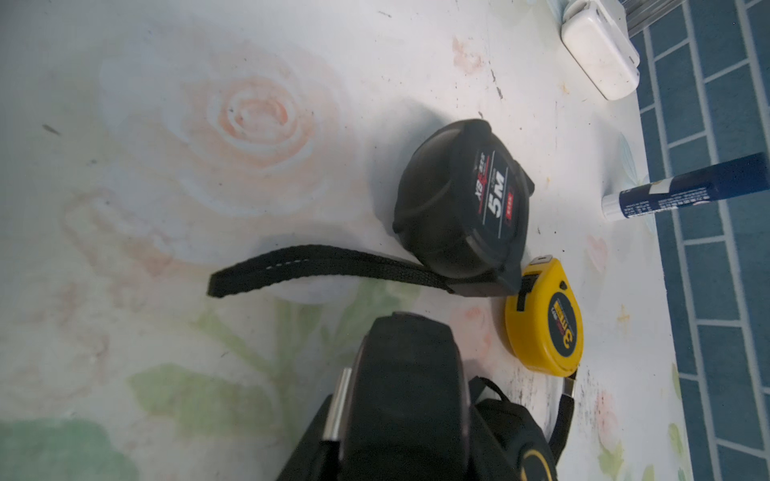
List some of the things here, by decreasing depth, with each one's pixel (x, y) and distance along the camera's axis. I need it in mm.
white plastic box: [604, 50]; 264 mm
yellow tape measure: [544, 324]; 150 mm
black tape measure: [461, 208]; 108 mm

